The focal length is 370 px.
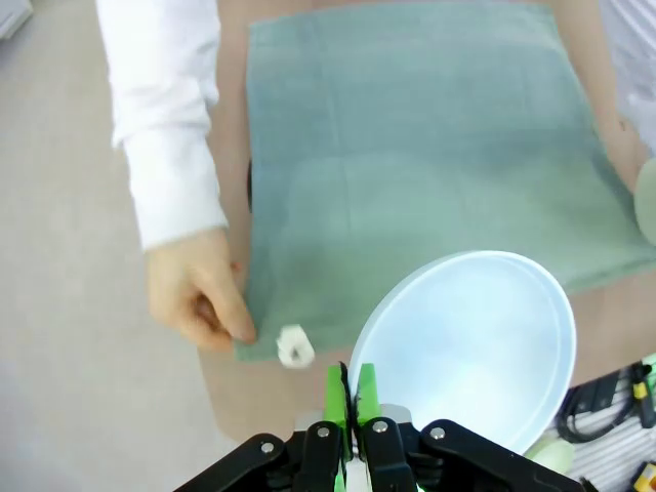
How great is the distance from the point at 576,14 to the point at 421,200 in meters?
0.446

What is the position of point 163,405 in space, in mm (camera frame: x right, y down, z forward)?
(-617, 587, 1269)

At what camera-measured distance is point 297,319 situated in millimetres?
398

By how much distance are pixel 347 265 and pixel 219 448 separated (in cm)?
125.9

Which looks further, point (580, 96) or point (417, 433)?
point (580, 96)

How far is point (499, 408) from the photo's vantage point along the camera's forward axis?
15.3 centimetres

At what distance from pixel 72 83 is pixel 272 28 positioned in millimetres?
1187

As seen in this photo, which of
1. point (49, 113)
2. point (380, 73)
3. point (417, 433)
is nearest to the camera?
point (417, 433)

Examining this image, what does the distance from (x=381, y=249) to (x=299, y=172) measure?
0.122 m

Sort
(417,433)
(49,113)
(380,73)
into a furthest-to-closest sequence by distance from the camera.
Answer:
(49,113) > (380,73) > (417,433)

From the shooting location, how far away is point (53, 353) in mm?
1204

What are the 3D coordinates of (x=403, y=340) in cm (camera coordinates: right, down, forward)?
(3.3, 3.5, 14.6)

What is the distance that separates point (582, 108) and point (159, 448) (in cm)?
170.4

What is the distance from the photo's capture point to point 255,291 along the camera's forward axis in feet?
1.300

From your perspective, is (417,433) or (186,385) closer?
(417,433)

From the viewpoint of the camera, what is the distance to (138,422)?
50.02 inches

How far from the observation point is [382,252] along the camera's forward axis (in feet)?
1.321

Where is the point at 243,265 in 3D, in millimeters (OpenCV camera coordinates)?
(-87, 13, 403)

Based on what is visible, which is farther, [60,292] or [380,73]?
[60,292]

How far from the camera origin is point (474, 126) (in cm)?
39.7

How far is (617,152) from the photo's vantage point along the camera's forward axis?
440 mm

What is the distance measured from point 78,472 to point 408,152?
191.5cm

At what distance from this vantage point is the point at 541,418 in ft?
0.485
